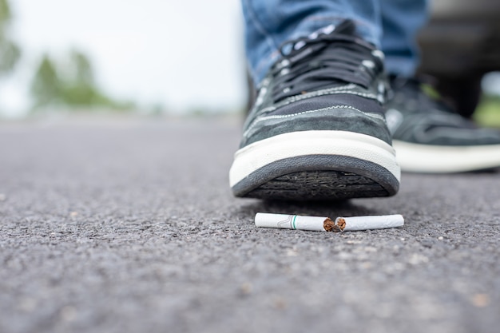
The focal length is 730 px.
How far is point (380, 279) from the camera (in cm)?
35.7
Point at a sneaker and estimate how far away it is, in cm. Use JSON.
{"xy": [319, 124], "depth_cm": 45.9}
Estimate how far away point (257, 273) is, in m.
0.365
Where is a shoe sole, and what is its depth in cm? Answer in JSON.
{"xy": [315, 168], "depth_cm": 44.1}
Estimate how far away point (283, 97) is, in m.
0.504
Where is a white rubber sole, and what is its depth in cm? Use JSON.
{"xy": [312, 147], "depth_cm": 44.6}
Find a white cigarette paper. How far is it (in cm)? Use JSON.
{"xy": [327, 222], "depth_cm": 43.4}
